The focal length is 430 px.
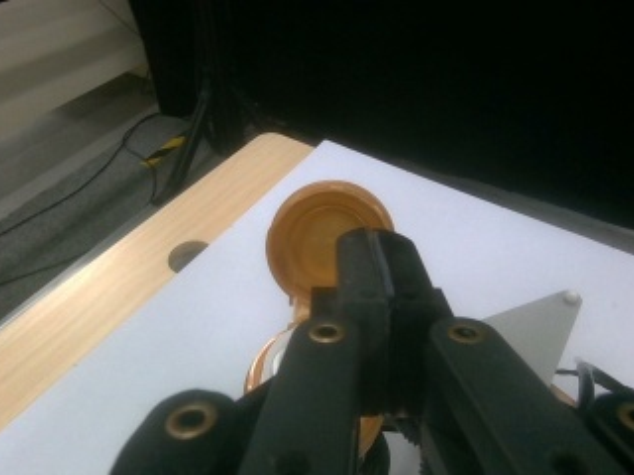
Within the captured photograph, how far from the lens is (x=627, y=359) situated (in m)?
0.384

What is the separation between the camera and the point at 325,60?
1167 mm

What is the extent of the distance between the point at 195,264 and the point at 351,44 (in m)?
0.864

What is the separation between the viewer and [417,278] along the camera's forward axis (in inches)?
3.54

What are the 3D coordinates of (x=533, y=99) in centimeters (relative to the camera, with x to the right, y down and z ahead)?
(48.7, -30.9, 94.6)

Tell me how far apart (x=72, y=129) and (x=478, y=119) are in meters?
1.607

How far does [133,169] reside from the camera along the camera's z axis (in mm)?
1629

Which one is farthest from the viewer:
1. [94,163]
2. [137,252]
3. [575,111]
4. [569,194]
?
[94,163]

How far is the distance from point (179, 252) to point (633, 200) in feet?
3.333

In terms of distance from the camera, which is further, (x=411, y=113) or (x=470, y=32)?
(x=411, y=113)

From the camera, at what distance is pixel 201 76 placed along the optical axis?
1405 millimetres

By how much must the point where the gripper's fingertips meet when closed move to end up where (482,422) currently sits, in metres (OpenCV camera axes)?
(0.008, 0.017, -0.059)

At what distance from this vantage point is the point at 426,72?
40.82 inches

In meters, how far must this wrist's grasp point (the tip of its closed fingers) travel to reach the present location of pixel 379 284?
0.025

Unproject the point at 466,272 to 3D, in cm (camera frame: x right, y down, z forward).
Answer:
(15.8, 3.7, 44.9)

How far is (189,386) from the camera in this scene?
0.355 m

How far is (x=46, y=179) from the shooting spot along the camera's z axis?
157.3cm

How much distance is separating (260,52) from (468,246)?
3.367 feet

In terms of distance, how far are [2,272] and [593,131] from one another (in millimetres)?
1612

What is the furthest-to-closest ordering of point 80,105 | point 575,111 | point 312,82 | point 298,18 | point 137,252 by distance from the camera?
point 80,105 > point 312,82 > point 298,18 > point 575,111 > point 137,252

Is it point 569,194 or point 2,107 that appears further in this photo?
point 2,107

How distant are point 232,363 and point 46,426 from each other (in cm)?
14.5

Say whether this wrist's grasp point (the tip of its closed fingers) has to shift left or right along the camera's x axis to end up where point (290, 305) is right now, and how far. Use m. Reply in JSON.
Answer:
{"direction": "left", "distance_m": 0.039}

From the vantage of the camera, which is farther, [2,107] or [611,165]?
[2,107]

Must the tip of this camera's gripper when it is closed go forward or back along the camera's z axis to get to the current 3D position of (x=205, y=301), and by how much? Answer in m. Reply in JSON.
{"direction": "forward", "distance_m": 0.301}

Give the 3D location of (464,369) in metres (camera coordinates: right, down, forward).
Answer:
(0.022, 0.020, 0.063)

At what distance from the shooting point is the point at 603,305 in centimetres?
42.3
